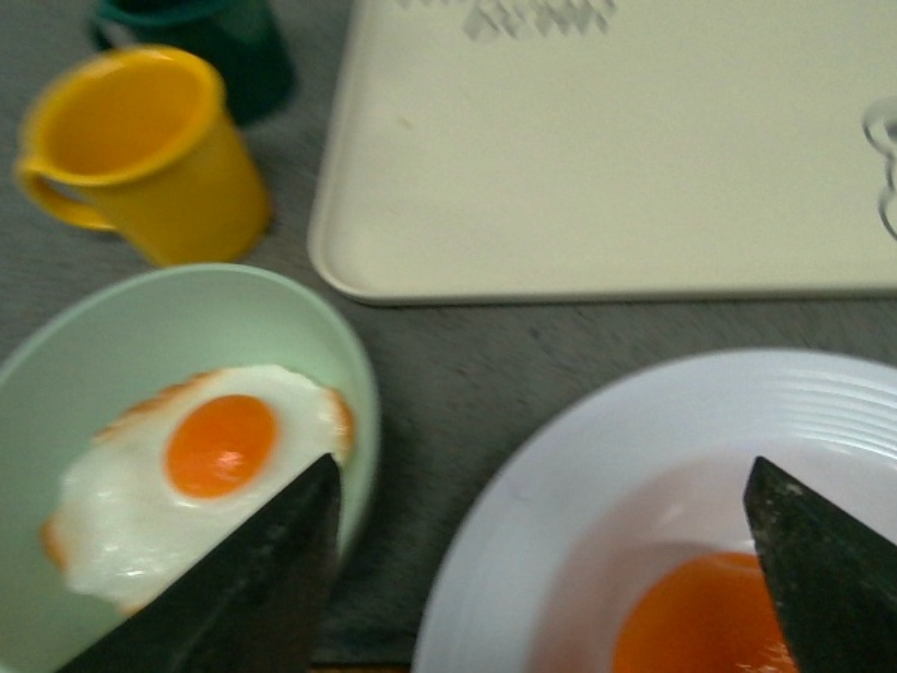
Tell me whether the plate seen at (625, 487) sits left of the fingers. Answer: No.
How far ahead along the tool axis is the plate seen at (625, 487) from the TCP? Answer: 0.072 meters.
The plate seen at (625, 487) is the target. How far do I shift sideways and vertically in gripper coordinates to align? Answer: 0.038 meters to the right and 0.065 meters down.
